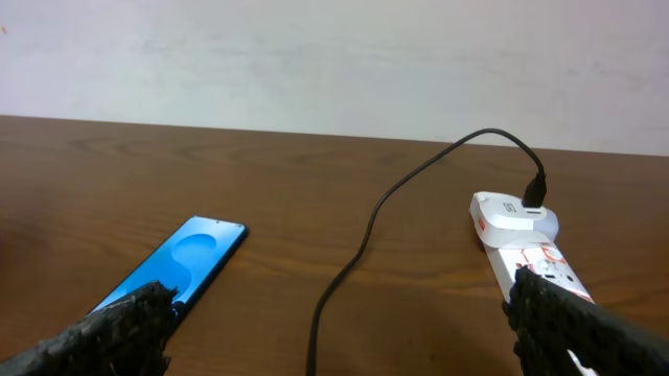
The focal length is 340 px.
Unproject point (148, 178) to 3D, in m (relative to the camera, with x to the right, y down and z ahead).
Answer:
(-0.261, -0.012, 0.482)

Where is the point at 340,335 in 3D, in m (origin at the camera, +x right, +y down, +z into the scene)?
(0.007, 0.119, 0.269)

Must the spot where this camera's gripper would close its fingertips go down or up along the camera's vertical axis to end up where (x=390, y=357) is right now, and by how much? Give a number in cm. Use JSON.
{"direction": "down", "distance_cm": 9.3}

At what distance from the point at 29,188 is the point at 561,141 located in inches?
31.94

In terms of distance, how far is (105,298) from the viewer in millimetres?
298

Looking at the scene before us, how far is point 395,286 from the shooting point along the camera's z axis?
1.025ft

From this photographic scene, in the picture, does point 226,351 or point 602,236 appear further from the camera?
point 602,236

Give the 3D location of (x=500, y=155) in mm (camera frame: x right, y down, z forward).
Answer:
(272, -50, 545)

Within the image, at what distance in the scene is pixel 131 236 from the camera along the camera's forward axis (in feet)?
1.225

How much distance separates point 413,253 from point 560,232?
176 millimetres

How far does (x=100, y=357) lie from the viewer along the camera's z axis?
0.220ft

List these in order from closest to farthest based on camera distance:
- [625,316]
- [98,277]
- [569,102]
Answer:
[625,316]
[98,277]
[569,102]

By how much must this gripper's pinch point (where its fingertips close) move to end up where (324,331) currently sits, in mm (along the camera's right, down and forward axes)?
(-5, 82, 177)

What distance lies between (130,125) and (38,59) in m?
0.196

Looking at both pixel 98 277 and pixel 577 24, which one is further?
pixel 577 24

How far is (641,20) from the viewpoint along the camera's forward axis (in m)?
0.470

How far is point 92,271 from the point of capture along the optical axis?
32.8cm

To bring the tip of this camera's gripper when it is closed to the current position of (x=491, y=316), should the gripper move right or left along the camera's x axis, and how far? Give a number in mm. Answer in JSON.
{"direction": "right", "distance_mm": 134}

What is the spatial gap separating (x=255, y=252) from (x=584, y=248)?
0.347 metres

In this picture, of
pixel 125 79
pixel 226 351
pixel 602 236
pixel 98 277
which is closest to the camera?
pixel 226 351

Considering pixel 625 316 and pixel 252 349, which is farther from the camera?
pixel 625 316

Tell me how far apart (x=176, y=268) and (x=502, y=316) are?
0.293m

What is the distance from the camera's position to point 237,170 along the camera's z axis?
50.0cm

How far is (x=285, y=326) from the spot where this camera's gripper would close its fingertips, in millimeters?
201

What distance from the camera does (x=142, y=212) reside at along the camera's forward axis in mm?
412

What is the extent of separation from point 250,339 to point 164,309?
195 millimetres

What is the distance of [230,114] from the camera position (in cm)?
62.6
